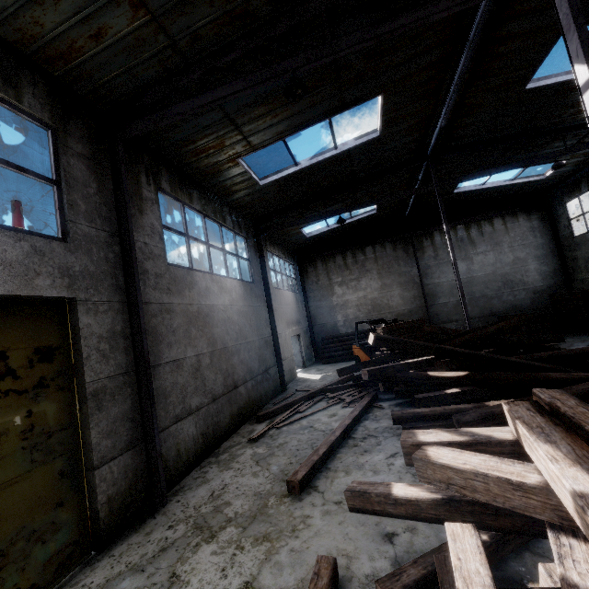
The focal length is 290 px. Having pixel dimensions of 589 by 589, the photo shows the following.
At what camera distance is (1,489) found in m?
3.62

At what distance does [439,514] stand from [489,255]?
1976cm

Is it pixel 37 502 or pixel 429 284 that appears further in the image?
pixel 429 284

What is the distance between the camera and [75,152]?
5.33 m

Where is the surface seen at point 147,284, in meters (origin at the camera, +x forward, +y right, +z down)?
(6.42, -3.20, -0.21)

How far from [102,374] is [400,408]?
7319 mm

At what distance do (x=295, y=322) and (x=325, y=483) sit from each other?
12.8 meters

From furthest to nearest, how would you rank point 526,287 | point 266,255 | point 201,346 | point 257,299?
point 526,287 > point 266,255 > point 257,299 > point 201,346

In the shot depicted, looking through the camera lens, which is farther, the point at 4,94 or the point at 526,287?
the point at 526,287

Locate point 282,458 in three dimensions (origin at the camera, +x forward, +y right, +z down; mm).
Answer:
(6465, -253, 3606)

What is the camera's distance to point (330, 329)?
20.9 m

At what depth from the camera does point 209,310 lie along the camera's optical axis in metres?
8.65

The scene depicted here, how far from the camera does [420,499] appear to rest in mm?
2850

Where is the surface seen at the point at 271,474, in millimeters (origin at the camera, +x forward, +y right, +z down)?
(5867, -468, 3584)

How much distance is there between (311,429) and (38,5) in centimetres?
955

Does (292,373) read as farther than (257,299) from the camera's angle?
Yes

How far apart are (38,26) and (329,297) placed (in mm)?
18237

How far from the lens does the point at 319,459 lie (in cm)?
574

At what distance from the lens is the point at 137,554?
13.9ft

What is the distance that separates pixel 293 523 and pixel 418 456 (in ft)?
9.68

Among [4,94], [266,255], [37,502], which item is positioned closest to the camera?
[37,502]

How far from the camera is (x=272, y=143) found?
8625 millimetres

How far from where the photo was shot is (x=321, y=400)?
1048cm
